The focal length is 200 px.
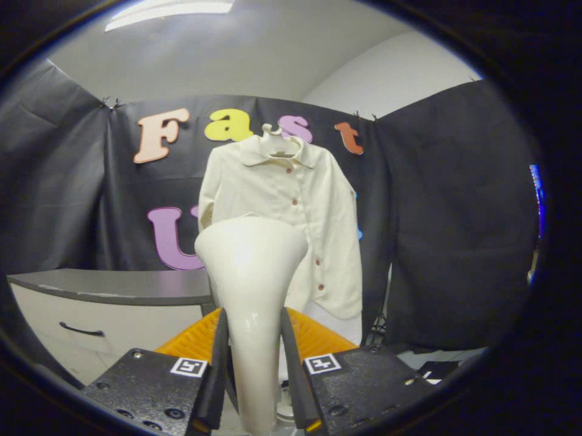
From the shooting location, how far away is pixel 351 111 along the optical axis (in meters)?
1.56

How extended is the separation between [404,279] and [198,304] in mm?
1174

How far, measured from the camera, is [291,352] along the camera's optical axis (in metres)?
0.08

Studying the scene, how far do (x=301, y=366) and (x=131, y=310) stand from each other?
265 mm

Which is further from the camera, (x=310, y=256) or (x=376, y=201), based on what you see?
(x=376, y=201)

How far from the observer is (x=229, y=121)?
82.9 centimetres

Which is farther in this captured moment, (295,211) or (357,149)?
(357,149)

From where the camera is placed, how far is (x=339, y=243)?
20.48 inches

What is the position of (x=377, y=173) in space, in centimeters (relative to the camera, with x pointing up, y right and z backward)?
(30.6, 53.0, -109.7)

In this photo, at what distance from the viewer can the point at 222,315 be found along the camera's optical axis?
0.12 metres

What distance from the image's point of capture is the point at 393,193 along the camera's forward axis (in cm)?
113.9

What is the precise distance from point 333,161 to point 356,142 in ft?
2.29

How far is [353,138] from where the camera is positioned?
114.4cm

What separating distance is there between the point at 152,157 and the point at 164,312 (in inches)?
30.00

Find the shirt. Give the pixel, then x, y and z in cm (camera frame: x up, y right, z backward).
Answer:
(289,211), at (1.8, -0.3, -48.9)

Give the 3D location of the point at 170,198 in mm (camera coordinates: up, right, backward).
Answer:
(97, -476, -688)

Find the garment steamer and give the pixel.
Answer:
[251, 272]

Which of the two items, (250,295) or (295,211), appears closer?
(250,295)

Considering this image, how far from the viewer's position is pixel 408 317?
91.9 centimetres
